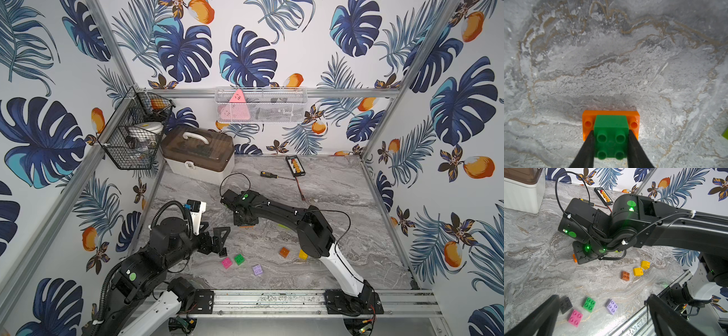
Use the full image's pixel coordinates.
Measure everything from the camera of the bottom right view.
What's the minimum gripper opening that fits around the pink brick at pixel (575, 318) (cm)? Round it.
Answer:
3 centimeters
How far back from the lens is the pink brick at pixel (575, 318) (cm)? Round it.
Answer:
About 28 centimeters.
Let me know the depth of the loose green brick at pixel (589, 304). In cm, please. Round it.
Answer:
Depth: 31 centimeters.
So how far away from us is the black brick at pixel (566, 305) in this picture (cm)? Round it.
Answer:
About 28 centimeters from the camera.
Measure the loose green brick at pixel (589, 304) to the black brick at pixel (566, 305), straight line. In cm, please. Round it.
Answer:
7 centimeters
